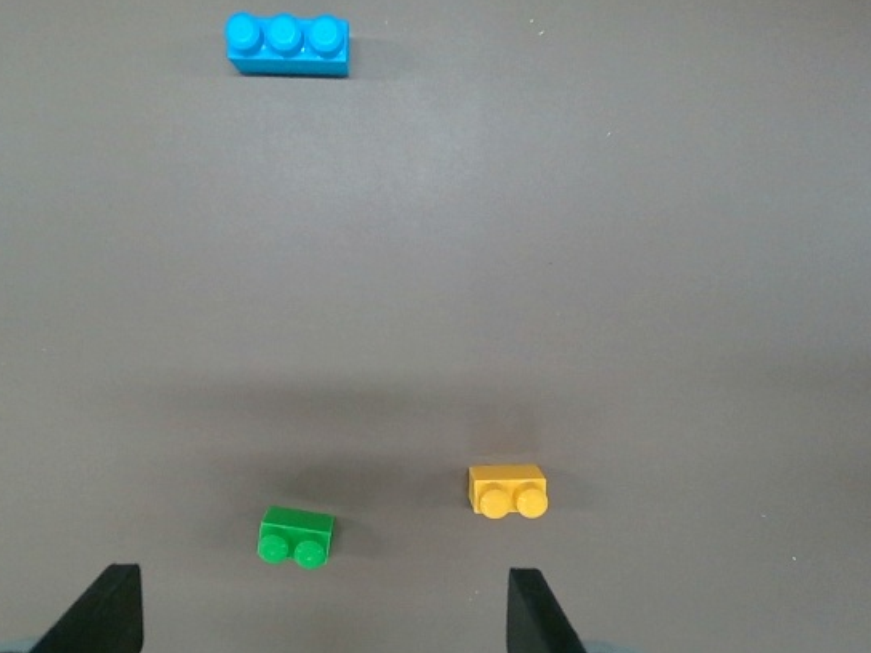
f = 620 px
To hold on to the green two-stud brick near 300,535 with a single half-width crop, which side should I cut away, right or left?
right
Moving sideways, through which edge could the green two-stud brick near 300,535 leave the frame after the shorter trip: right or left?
left
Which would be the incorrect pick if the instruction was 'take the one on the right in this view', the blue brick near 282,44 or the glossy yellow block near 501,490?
the blue brick
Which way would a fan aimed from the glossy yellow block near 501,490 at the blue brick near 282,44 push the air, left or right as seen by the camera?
left
